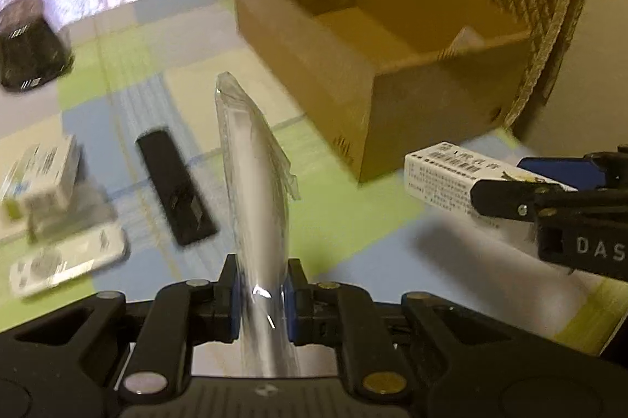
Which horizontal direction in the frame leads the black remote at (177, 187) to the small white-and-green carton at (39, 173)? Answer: left
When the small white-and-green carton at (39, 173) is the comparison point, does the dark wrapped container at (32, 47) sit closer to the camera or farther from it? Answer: farther
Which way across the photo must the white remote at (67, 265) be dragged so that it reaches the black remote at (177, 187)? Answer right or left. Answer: right
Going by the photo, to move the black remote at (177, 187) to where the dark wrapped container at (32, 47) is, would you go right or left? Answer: left
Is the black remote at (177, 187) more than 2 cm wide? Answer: Yes.
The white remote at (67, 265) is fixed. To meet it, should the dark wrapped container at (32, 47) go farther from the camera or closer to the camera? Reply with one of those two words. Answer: closer
